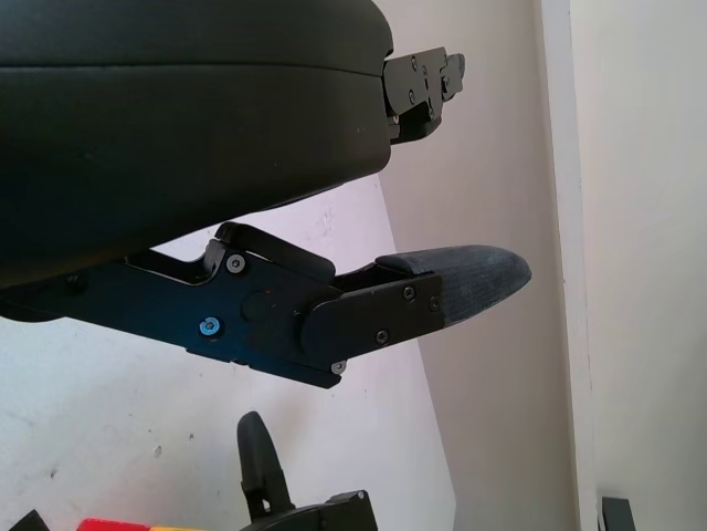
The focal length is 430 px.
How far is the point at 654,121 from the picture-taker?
21.23 inches

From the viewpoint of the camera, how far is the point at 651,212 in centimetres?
58.2

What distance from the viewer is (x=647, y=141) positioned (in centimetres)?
54.9

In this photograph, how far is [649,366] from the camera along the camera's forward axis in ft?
2.211

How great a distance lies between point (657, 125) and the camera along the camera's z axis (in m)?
0.540

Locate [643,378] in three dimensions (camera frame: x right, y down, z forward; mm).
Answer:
(463, 187, 684)

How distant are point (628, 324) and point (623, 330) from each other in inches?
0.43

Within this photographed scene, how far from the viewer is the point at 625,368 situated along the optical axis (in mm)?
685

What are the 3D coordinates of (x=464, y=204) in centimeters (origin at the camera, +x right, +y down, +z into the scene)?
(16.5, -8.4, 63.9)

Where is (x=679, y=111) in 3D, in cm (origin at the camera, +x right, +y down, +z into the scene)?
(40.3, -18.5, 52.9)

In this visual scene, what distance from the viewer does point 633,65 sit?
52.2 centimetres

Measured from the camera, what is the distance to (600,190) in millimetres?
586

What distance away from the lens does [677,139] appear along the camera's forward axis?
54.1cm
